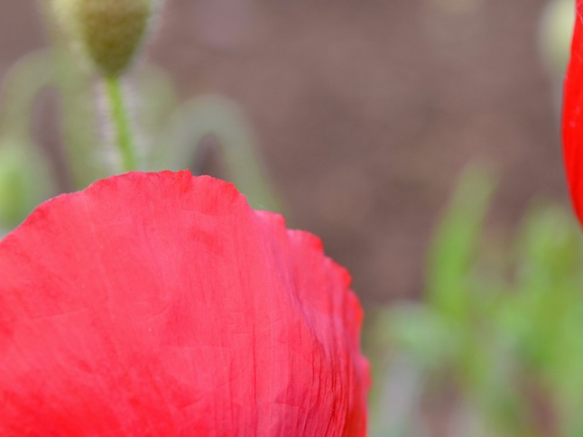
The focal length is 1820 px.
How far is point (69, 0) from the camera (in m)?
0.24
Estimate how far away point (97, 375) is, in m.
0.20
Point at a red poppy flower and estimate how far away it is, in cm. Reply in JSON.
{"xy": [100, 422], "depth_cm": 19.5}
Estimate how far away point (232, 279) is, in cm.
20.1
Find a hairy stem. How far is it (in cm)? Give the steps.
Pixel: (121, 125)
Edges: (112, 78), (131, 170)
Apparent size = sqrt((131 - 112)^2 + (170 - 78)^2) = 94 px
Actual size ≈ 1.3 cm
Depth = focal length * actual size / apparent size = 1820 * 1.3 / 94 = 25.2 cm
